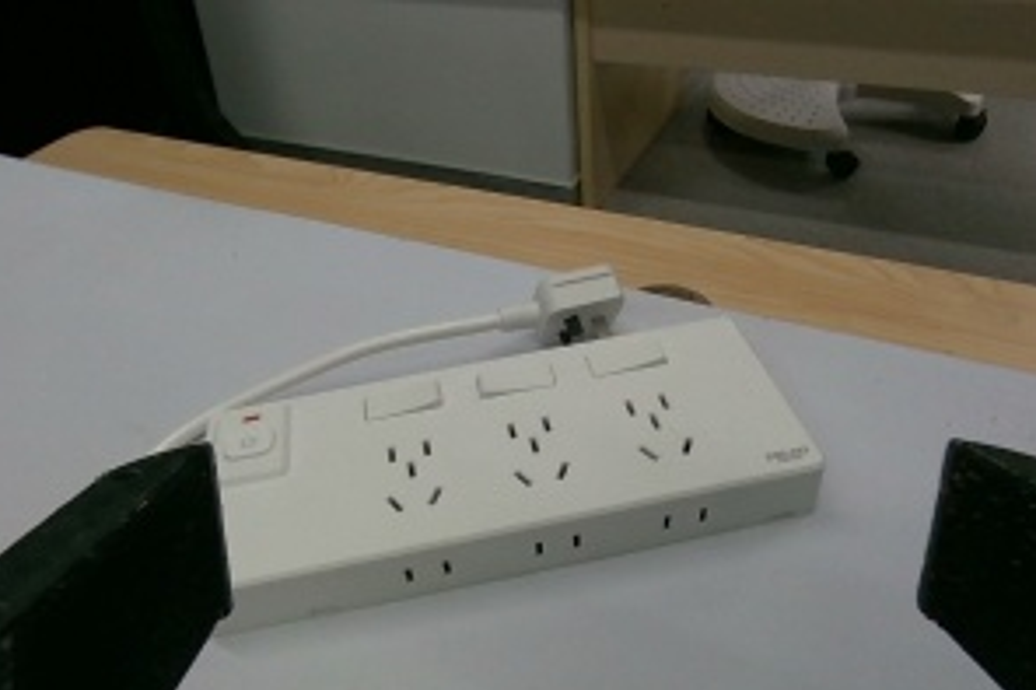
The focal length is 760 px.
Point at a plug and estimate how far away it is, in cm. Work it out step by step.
Pixel: (575, 295)
Edges: (537, 304), (621, 304)
Apparent span = 621 − 537 = 84 px
Real span ≈ 3.7 cm
Distance from the camera = focal length × real span ÷ apparent span = 760 × 3.7 ÷ 84 = 33.5 cm
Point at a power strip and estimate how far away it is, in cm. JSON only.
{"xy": [460, 478], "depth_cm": 26.1}
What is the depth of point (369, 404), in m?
0.29
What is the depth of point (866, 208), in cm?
155.0
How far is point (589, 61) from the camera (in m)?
1.42
